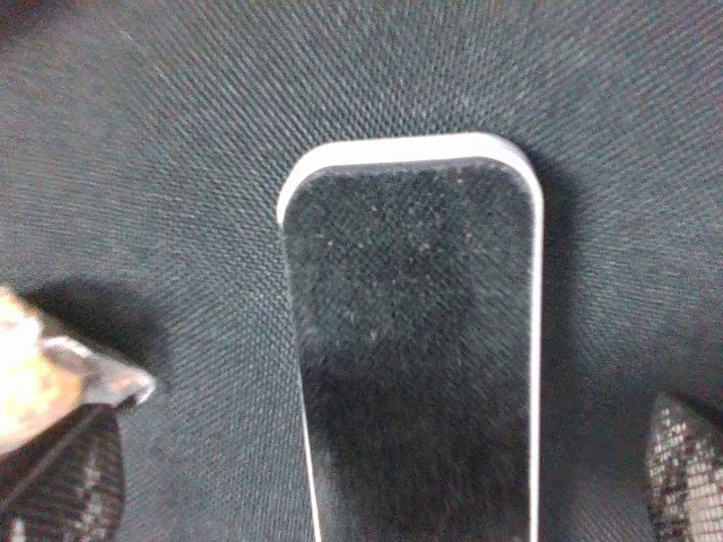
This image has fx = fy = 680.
Operator: Checking: how far is the spot at (105, 71) from my camera right now?
Options: 77 millimeters | 169 millimeters | 35 millimeters
Robot: 169 millimeters
Operator: Which sits in front relative to the camera, the spot at (84, 513) or the spot at (220, 444)?
Options: the spot at (84, 513) | the spot at (220, 444)
Robot: the spot at (84, 513)
Operator: depth from camera for the spot at (384, 25)
Options: 76 millimeters | 160 millimeters | 335 millimeters | 703 millimeters
Robot: 160 millimeters
Operator: Estimate the true distance between the spot at (220, 444) and the spot at (346, 326).
Options: 36 millimeters | 145 millimeters | 18 millimeters | 72 millimeters
Robot: 72 millimeters
Operator: Compute the depth of the spot at (541, 348) in camera coordinates.
Options: 110 millimeters | 306 millimeters | 184 millimeters | 66 millimeters
Robot: 184 millimeters
Operator: Give me the direct distance from the spot at (183, 372) to the spot at (541, 348).
Options: 101 millimeters | 69 millimeters
Robot: 101 millimeters
Operator: Depth reading at the spot at (183, 372)?
Options: 136 millimeters | 196 millimeters
Robot: 196 millimeters
Operator: Please tell me the depth of the spot at (346, 326) as seen from the camera.
Options: 432 millimeters | 721 millimeters | 155 millimeters | 259 millimeters
Robot: 155 millimeters
